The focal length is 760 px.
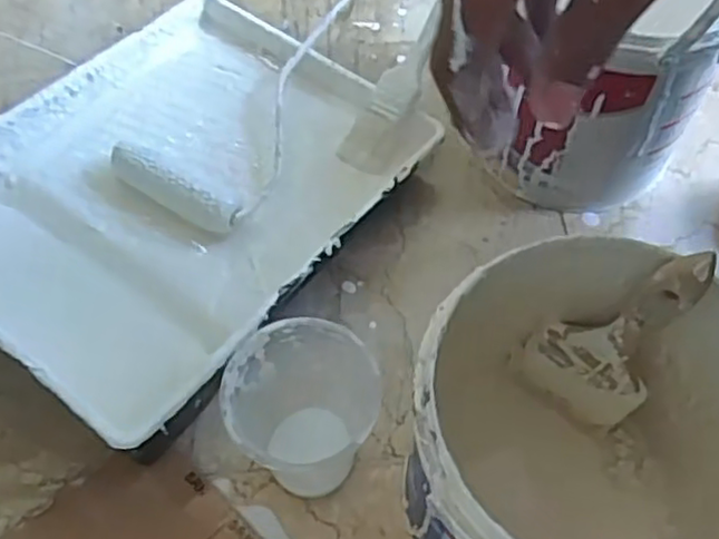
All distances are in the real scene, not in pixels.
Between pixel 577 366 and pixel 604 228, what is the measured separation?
0.647 ft

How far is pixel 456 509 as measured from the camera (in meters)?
0.334

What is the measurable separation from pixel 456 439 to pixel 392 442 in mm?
170

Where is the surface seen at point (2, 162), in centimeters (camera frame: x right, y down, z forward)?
(-28.1, -8.5, 59.2)

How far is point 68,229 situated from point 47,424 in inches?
5.91

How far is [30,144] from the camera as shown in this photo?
1.973 feet

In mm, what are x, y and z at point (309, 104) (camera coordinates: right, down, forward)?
(-43, -140, 638)

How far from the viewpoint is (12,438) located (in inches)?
20.77

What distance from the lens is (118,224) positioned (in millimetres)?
585

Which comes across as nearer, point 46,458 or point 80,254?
point 46,458

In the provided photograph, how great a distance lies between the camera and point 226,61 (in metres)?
0.677

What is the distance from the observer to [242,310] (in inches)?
21.81

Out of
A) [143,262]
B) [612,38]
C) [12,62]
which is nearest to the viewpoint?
[612,38]

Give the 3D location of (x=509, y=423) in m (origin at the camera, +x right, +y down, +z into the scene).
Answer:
(0.135, 0.139, 0.682)

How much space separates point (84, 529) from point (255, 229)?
239 mm

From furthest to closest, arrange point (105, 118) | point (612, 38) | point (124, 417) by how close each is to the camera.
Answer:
point (105, 118) → point (124, 417) → point (612, 38)

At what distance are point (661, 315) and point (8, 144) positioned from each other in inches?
19.25

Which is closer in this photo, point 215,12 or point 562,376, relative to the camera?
point 562,376

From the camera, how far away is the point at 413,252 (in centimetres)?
60.7

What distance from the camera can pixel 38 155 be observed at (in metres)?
0.604

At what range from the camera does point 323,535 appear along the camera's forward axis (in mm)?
498

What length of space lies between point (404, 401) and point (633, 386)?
16.3 centimetres

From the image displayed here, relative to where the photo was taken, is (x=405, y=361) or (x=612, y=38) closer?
(x=612, y=38)
